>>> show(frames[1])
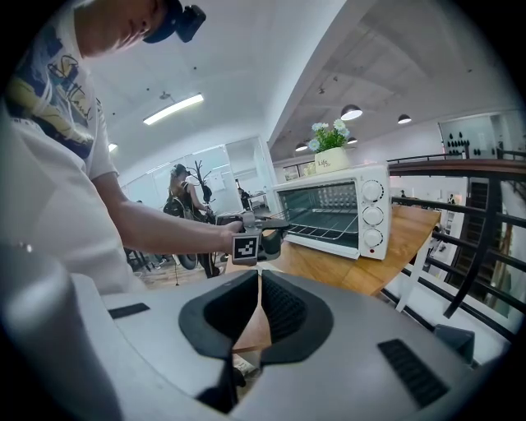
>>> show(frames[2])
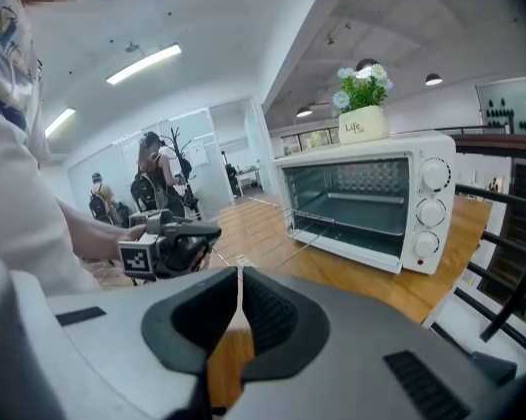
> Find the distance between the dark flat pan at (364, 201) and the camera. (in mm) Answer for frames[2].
478 mm
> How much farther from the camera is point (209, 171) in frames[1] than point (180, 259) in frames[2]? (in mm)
2743 mm
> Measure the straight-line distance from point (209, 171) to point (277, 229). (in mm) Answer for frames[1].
3171 mm
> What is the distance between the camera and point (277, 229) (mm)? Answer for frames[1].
330 mm
